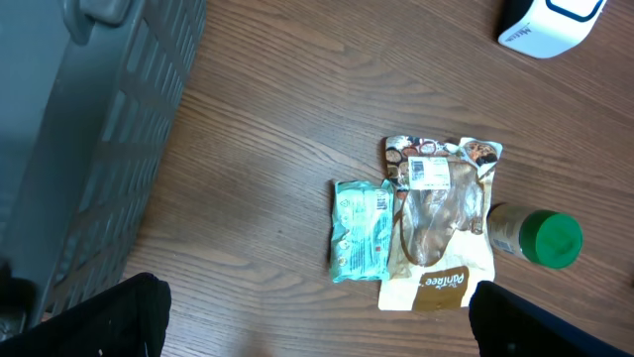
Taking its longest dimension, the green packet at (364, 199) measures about 11 cm.
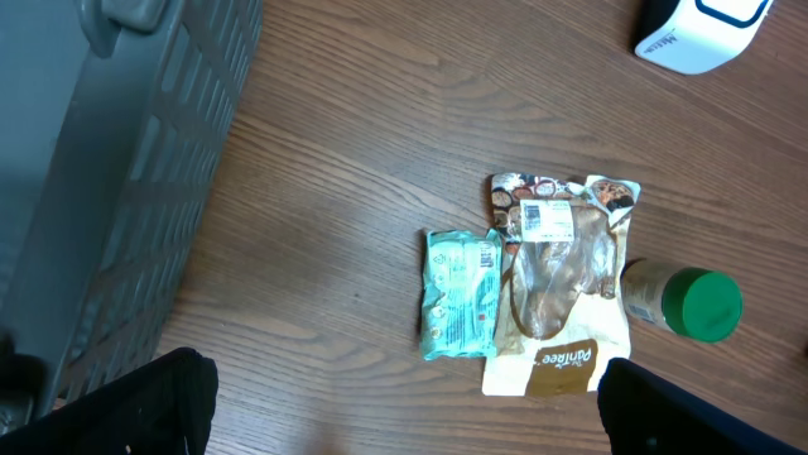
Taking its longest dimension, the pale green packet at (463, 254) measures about 12 cm.
